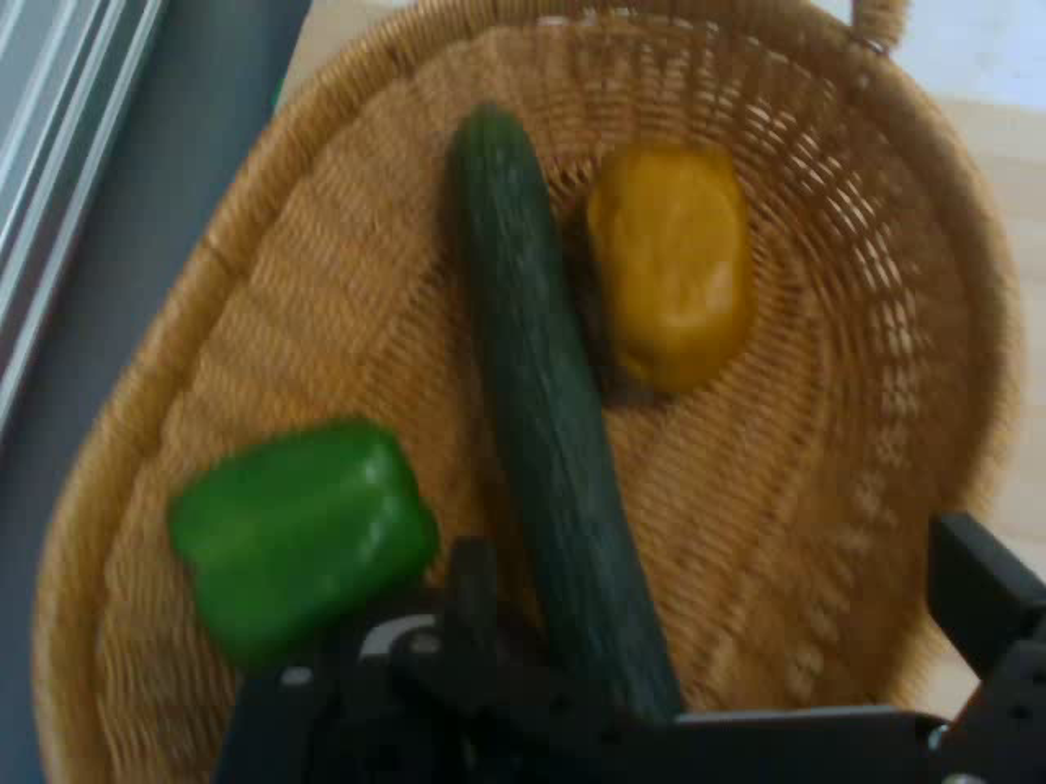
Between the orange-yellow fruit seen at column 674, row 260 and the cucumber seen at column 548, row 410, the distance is 65 millimeters.
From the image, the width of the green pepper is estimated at 76 millimeters.
